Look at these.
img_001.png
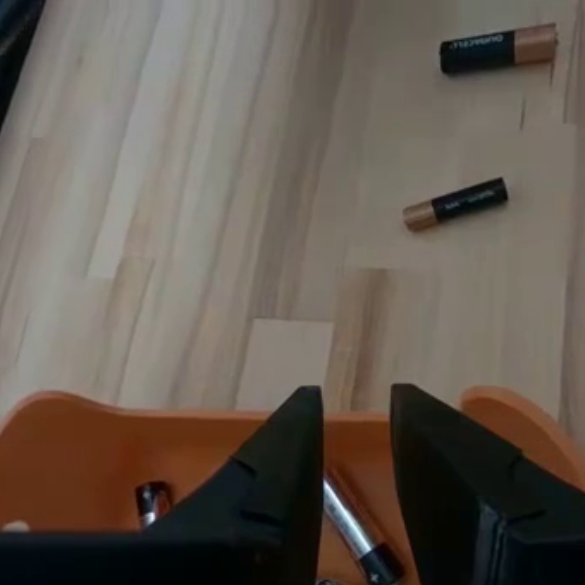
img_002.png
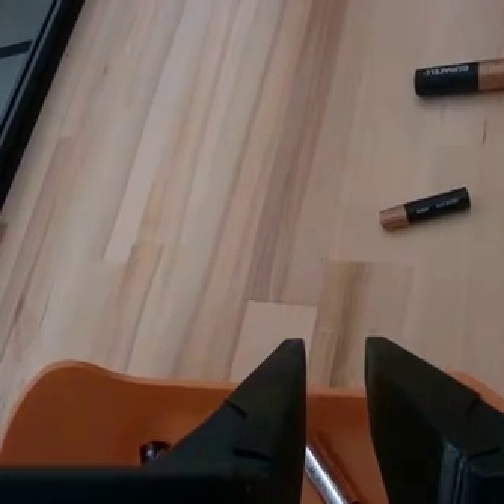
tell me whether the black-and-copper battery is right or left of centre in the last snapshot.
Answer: Right
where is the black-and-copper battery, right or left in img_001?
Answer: Right
